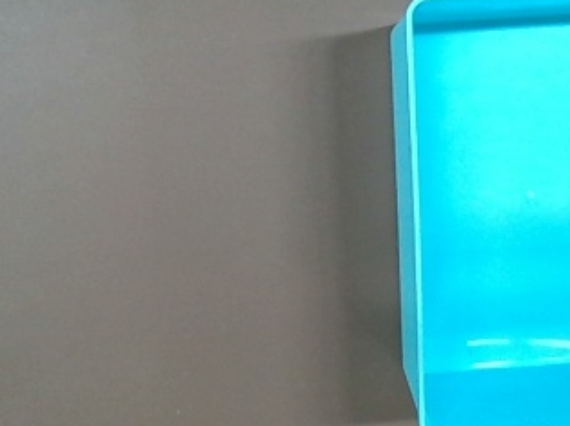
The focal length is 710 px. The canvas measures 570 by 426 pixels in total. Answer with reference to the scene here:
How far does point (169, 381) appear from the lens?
61.5 centimetres

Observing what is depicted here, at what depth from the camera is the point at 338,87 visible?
577 millimetres

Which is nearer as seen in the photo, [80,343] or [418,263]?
[418,263]

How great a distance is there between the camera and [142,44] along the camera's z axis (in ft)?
1.84

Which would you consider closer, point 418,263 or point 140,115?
point 418,263

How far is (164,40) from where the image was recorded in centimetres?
56.2

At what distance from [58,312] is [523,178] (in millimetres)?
411

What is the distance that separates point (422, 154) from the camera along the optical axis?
1.939ft

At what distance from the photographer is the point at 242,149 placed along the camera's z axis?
0.58 metres

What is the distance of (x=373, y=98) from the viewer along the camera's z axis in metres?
0.58

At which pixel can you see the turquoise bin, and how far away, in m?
[409, 223], 0.539 m

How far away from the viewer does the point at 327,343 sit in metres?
0.62

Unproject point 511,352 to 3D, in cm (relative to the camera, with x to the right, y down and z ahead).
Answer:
(19.7, 12.2, 62.8)

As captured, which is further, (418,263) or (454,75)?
(454,75)

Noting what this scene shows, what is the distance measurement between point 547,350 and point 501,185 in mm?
154

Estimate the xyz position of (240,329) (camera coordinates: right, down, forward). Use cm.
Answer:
(-3.9, 10.0, 61.0)

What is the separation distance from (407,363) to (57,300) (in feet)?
0.98

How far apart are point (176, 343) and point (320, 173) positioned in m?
0.19
